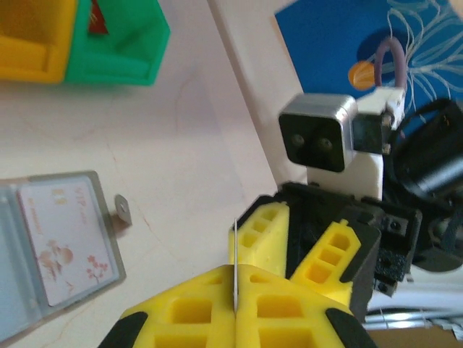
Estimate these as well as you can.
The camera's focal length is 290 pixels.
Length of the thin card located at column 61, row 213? approximately 8.9 centimeters
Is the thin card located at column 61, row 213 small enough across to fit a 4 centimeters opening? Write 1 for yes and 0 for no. 0
